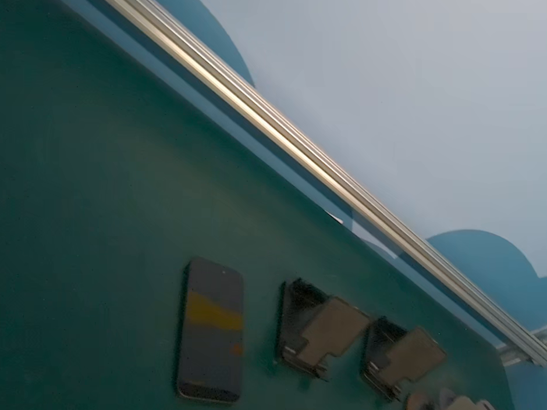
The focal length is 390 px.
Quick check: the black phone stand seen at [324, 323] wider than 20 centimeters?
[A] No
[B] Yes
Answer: A
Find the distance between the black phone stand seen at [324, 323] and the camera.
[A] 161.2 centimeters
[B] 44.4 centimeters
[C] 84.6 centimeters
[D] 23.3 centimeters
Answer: B
